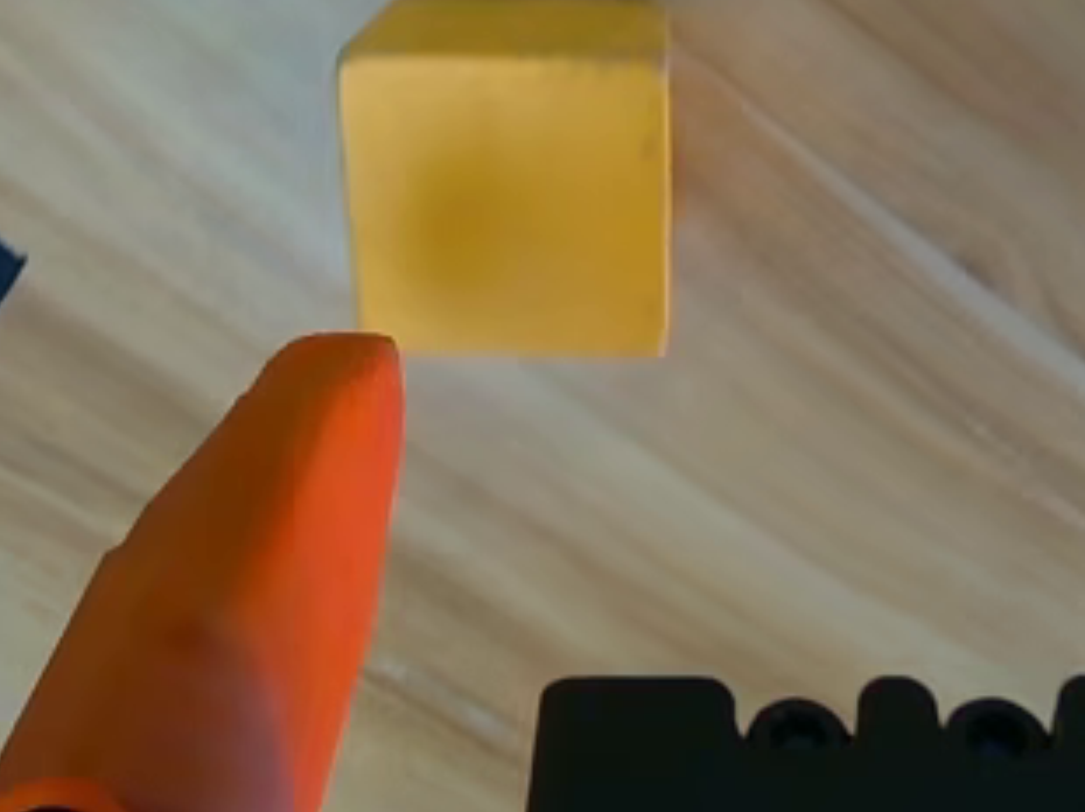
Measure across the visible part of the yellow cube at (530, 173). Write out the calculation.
True size: about 3.9 cm
Edge pixels: (344, 173), (670, 173)
Size in pixels = 670 - 344 = 326 px
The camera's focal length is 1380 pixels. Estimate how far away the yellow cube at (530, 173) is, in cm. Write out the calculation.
Distance from the camera = focal length * true size / size in pixels = 1380 * 3.9 / 326 = 16.5 cm
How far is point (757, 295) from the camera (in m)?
0.216
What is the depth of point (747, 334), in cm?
21.8
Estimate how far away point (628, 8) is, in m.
0.192
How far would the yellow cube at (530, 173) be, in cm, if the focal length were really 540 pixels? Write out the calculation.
Distance from the camera = focal length * true size / size in pixels = 540 * 3.9 / 326 = 6.5 cm
